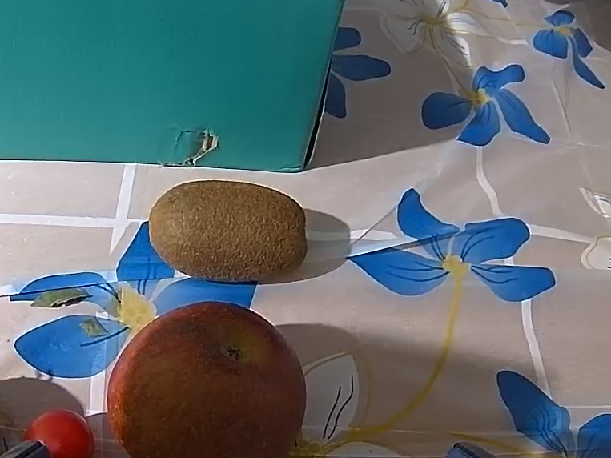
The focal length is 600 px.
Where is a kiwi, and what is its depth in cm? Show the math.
Location: (213, 230)
Opposite edges: (149, 231), (305, 231)
Size in the image = 305 - 149 = 156 px
Real size ≈ 6.5 cm
Distance = focal length * real size / size in the image = 600 * 6.5 / 156 = 25.0 cm
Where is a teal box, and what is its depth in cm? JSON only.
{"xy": [115, 6], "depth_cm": 21.3}
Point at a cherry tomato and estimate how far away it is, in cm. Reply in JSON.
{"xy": [66, 435], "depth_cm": 20.1}
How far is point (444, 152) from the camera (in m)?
0.322
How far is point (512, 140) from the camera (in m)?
0.335
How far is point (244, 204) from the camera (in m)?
0.243
